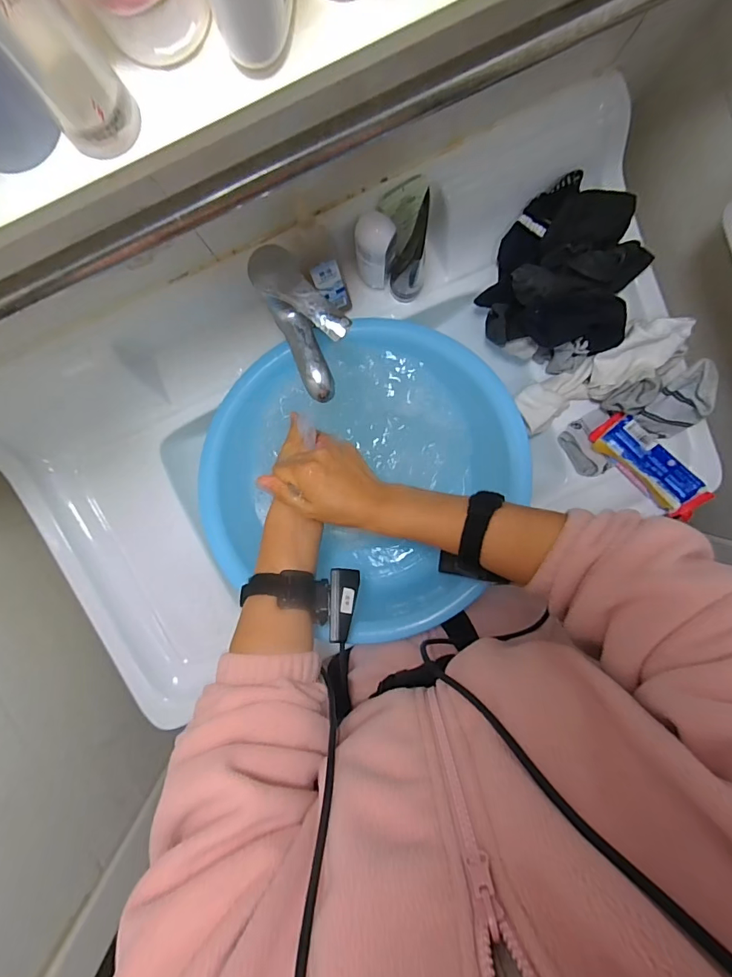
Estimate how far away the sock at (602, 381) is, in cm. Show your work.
Endpoints: (523, 420), (693, 321)
Physical size: about 23.3 cm
Size in pixels = sqrt((693 - 523)^2 + (420 - 321)^2) = 197 px
Focal length: about 440 px
Distance from the camera = focal length * physical size / size in pixels = 440 * 23.3 / 197 = 52.0 cm
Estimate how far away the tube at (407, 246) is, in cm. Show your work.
Endpoints: (404, 180), (404, 302)
Physical size: about 13.5 cm
Size in pixels = 302 - 180 = 122 px
Distance from the camera = focal length * physical size / size in pixels = 440 * 13.5 / 122 = 48.7 cm
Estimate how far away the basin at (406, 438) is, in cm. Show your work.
Endpoints: (197, 479), (532, 479)
Physical size: about 40.1 cm
Size in pixels = 532 - 197 = 335 px
Distance from the camera = focal length * physical size / size in pixels = 440 * 40.1 / 335 = 52.7 cm
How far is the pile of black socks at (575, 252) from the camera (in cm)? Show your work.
Endpoints: (580, 170), (500, 346)
Physical size: about 21.5 cm
Size in pixels = sqrt((580 - 500)^2 + (346 - 170)^2) = 193 px
Distance from the camera = focal length * physical size / size in pixels = 440 * 21.5 / 193 = 49.0 cm
